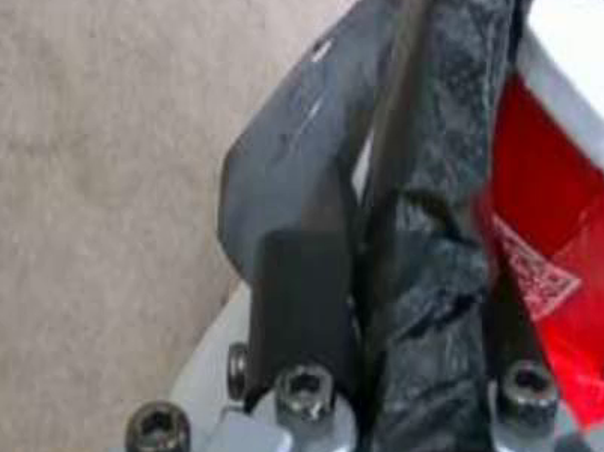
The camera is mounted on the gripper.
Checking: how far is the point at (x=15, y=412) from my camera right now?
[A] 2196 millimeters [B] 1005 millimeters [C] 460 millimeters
C
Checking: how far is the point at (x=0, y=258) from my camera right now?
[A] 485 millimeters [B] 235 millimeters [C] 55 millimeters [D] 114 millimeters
A
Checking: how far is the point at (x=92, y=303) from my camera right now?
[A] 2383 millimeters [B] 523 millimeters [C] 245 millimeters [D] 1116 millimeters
B
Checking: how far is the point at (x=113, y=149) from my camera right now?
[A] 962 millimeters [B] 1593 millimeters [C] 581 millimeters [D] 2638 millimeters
C
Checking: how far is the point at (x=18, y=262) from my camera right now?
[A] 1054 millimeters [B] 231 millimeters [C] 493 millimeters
C
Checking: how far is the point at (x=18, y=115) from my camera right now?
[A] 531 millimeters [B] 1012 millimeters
A
